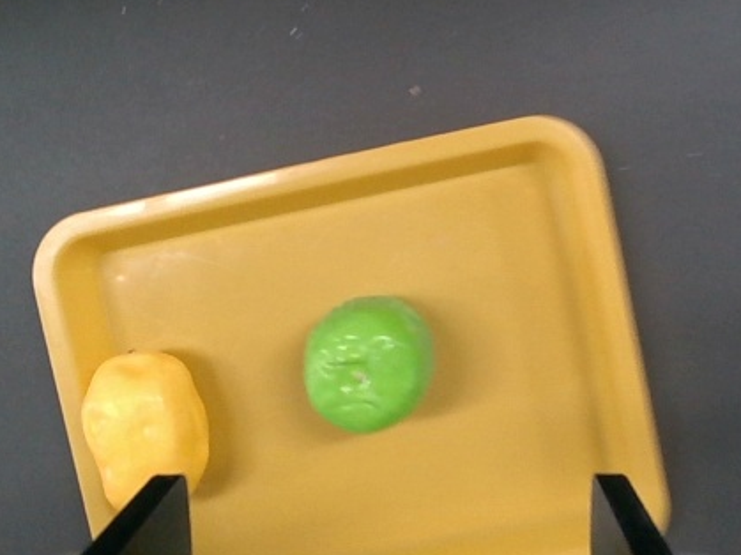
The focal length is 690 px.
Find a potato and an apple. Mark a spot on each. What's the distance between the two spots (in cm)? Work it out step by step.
Potato: pixel (147, 430), depth ≈ 35.3 cm
Apple: pixel (365, 361), depth ≈ 34.5 cm
Difference across the image ≈ 12.0 cm
Depth difference = 35.3 − 34.5 = 0.8 cm
Total distance = √(difference across the image² + depth difference²) = √(12.0² + 0.8²) = 12.0 cm
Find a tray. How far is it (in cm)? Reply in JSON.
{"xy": [559, 290], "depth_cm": 40.6}
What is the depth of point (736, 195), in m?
0.405
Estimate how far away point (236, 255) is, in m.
0.407
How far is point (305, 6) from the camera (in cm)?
40.4
